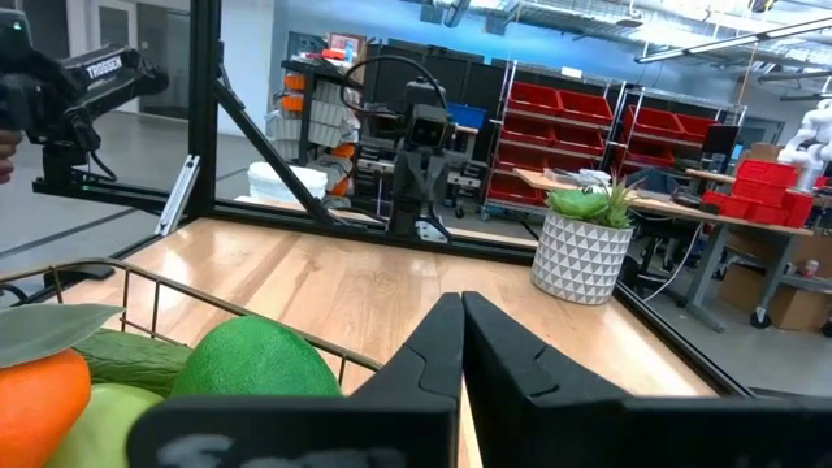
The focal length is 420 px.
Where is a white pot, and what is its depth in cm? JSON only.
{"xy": [581, 247], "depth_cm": 61.9}
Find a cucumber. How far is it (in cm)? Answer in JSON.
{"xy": [131, 359], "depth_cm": 20.1}
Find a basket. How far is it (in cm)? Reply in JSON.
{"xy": [342, 352], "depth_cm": 20.7}
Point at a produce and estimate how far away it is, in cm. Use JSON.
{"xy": [44, 385], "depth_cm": 11.8}
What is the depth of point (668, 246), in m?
3.372
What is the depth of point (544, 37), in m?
5.121
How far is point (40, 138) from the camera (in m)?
0.689
